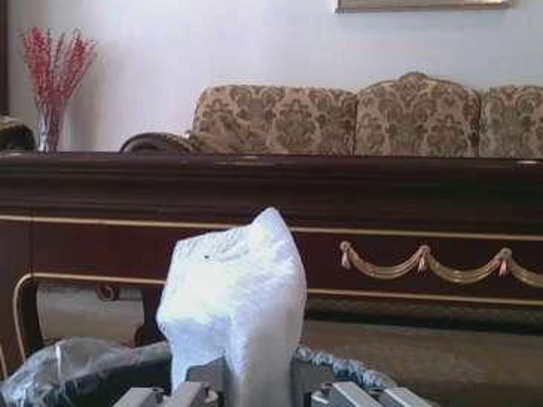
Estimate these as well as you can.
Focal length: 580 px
Looking at this photo, is the spot at pixel (454,373) farther from the camera than the spot at pixel (467,66)? Reply YES or NO.
NO.
In terms of depth, which comes first from the camera: the spot at pixel (61,202) or the spot at pixel (133,21)?
The spot at pixel (61,202).
Tell me how far into the scene the spot at pixel (262,52) sits, measured from the camera. I need it in cm. Round it.
Approx. 297 cm.
Which sits closer to the camera, the spot at pixel (299,54) or the spot at pixel (177,140), in this frame?
The spot at pixel (177,140).
